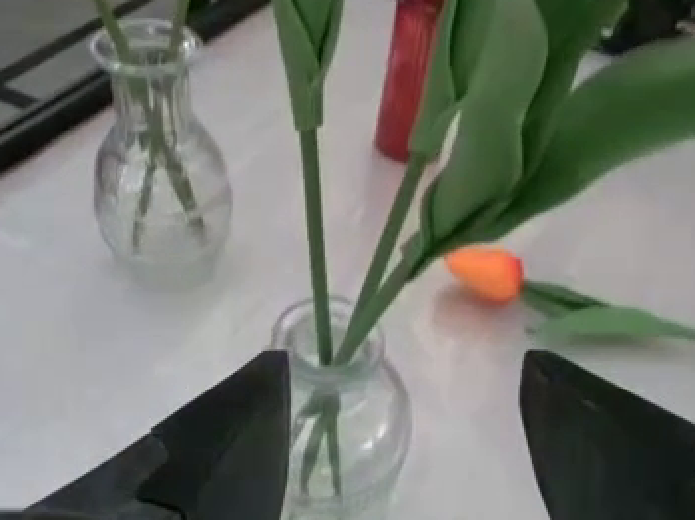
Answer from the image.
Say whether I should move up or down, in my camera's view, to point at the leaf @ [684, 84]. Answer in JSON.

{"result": "up"}

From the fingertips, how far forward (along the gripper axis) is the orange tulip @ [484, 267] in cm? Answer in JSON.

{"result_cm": 24.6}

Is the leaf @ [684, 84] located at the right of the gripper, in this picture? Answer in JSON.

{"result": true}

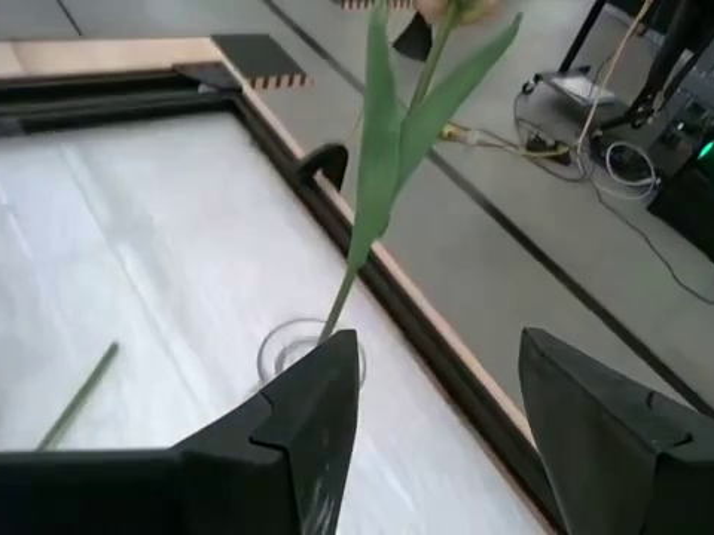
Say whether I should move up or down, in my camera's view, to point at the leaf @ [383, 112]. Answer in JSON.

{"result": "up"}

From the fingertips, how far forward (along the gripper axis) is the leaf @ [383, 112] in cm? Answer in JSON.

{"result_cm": 10.7}

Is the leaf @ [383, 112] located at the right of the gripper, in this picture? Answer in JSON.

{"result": false}

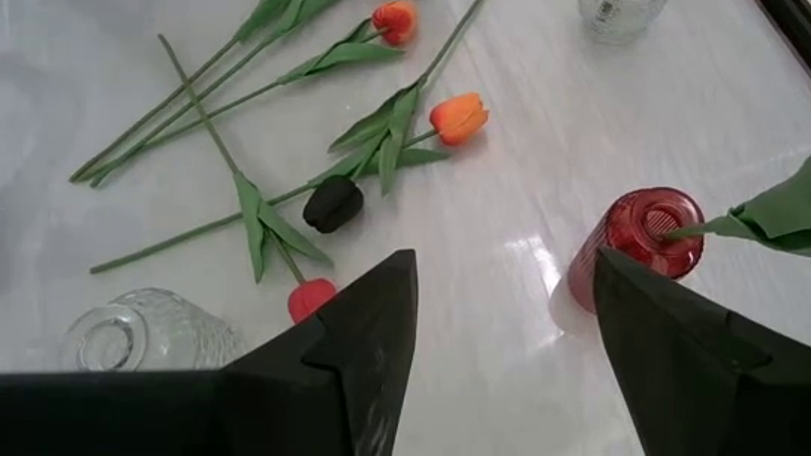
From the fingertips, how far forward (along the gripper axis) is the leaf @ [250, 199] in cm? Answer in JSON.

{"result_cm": 24.5}

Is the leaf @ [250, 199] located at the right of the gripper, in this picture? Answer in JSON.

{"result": false}

